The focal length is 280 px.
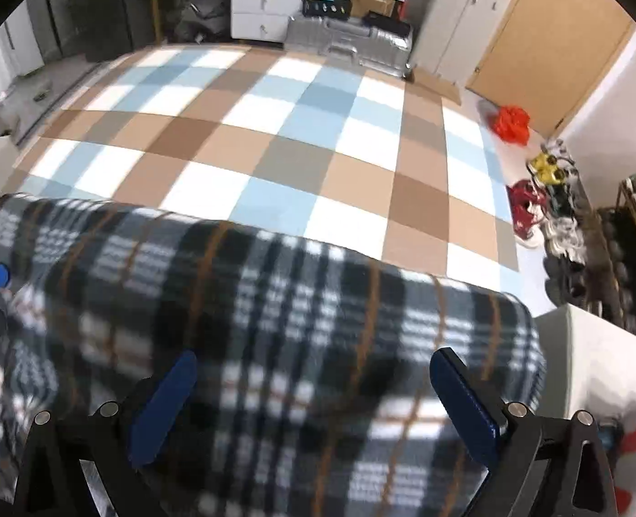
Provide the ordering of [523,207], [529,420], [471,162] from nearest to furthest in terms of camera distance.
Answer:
[529,420], [471,162], [523,207]

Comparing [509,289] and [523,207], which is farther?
[523,207]

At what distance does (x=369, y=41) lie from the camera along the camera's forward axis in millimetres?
738

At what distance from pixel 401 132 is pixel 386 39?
2.459 feet

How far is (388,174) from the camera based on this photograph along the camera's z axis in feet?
0.829

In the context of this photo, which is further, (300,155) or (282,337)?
(300,155)

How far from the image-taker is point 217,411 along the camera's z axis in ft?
0.402

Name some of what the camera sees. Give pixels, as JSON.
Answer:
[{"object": "plaid fleece garment", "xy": [287, 324]}]

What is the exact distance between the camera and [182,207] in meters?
0.207

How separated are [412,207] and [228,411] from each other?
0.695 ft

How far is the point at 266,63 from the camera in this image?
321mm

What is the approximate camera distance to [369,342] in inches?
5.53

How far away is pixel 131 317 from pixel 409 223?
0.709 feet

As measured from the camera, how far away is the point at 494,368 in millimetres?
141

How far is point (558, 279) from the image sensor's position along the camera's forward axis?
0.725m

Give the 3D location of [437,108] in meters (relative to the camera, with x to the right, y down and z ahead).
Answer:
(0.163, -0.206, 0.322)

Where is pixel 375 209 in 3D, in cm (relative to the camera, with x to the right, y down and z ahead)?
(4.8, -4.2, 23.2)

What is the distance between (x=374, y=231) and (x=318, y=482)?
183 millimetres
